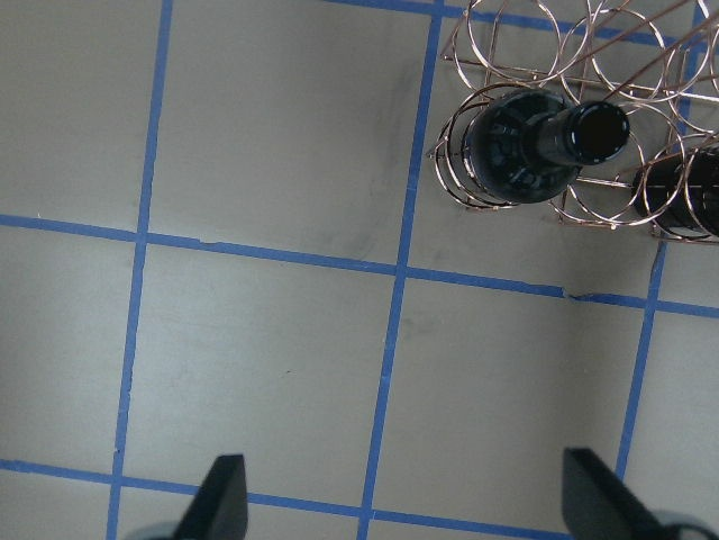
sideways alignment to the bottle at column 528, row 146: right 8.1 cm
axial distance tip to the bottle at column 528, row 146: 14.1 cm
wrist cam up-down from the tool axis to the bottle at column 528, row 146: up 11.5 cm
